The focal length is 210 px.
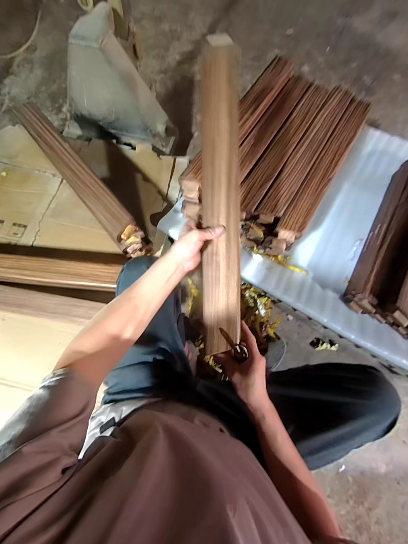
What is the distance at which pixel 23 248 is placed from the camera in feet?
2.722

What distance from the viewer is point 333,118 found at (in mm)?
749

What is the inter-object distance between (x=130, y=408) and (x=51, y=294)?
0.474 metres

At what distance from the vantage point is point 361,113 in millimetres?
771

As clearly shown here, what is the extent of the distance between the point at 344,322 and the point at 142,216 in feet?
2.797

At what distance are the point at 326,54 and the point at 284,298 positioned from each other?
1.981 metres

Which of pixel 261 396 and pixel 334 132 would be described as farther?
pixel 334 132

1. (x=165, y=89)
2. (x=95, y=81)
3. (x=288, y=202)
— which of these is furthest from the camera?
(x=165, y=89)

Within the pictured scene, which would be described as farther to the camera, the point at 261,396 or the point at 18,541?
the point at 261,396

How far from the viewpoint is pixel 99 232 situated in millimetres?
829

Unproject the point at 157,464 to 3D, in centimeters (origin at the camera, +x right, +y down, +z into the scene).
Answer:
(-4.8, 20.1, 21.5)

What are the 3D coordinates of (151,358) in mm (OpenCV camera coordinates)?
(-122, 201, 478)

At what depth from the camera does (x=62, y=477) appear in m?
0.189

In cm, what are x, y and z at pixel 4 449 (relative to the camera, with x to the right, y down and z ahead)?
(-18.9, 16.7, 19.4)

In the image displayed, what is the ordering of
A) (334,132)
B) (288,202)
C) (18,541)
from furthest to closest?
(334,132) → (288,202) → (18,541)

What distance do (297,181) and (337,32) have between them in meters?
1.899

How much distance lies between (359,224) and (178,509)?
101.8 centimetres

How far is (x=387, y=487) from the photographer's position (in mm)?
739

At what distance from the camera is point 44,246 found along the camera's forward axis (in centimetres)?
80.8

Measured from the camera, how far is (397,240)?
26.67 inches

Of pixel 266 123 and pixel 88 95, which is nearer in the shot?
pixel 266 123

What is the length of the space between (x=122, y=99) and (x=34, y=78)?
3.329 feet

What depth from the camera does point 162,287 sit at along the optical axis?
0.393 meters
